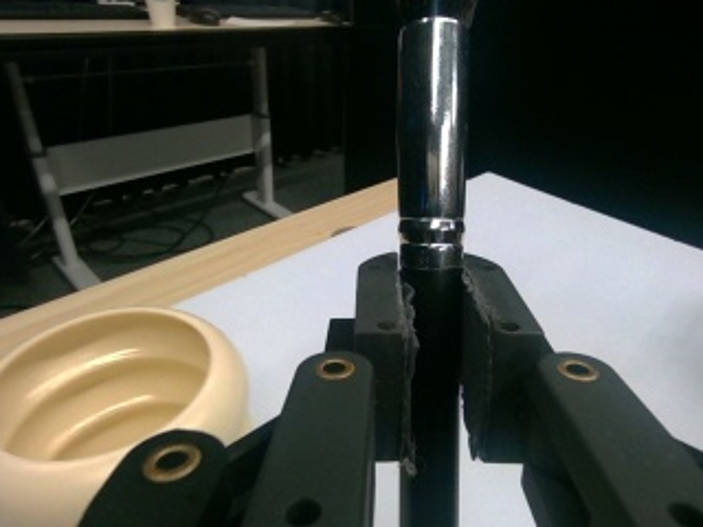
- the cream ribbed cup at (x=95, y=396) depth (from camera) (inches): 9.1
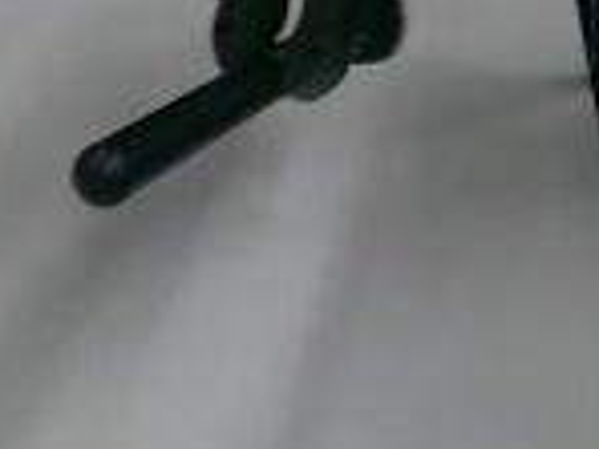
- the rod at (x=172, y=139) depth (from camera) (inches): 6.5
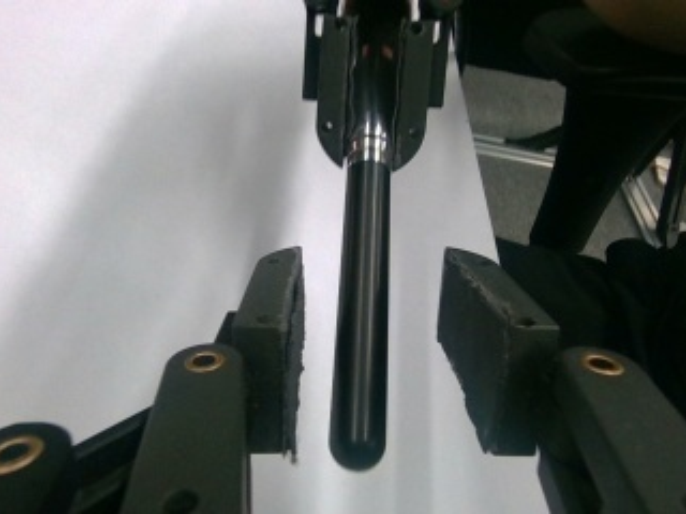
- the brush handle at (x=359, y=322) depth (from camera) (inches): 3.6
